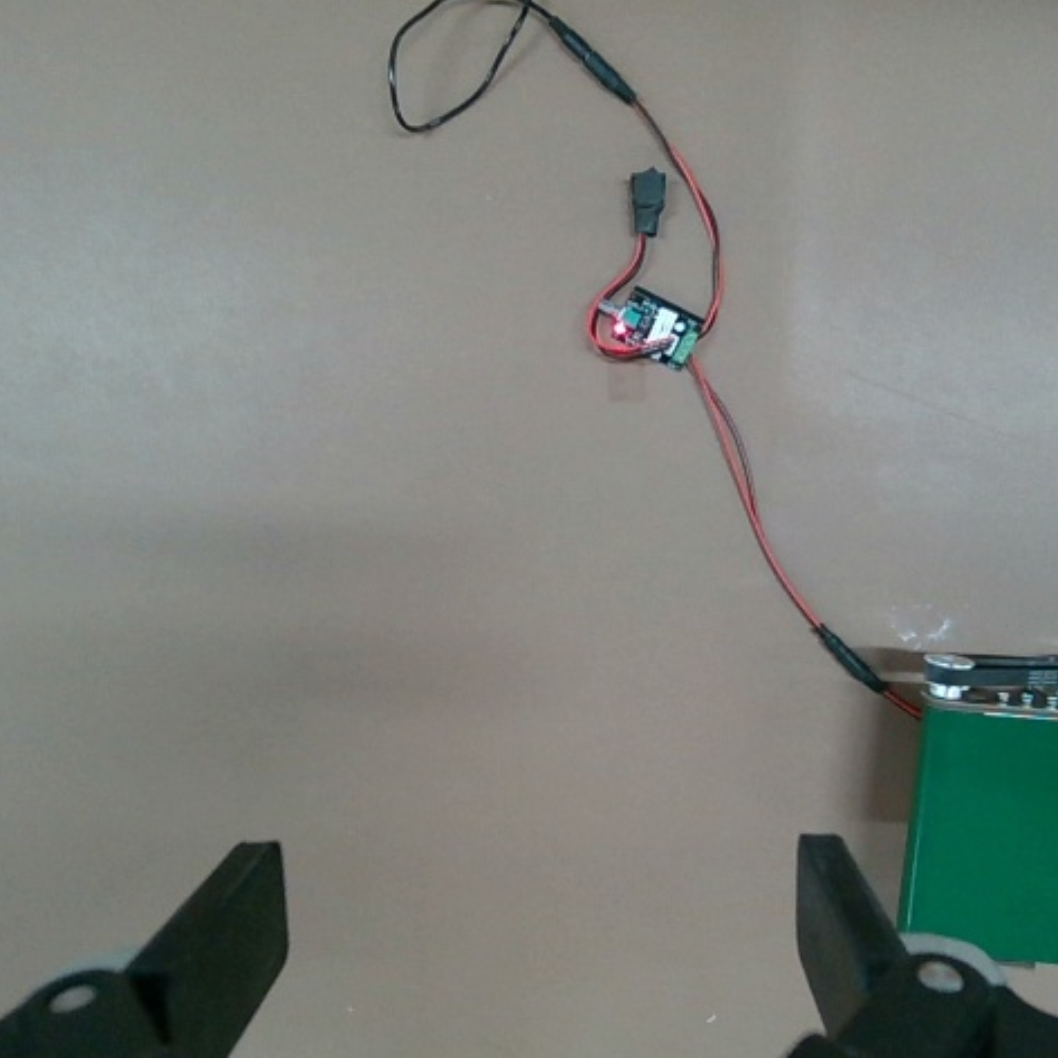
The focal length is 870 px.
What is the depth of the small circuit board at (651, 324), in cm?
53.7
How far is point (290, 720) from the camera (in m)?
0.578
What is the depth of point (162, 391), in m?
0.557
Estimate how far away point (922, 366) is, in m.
0.543
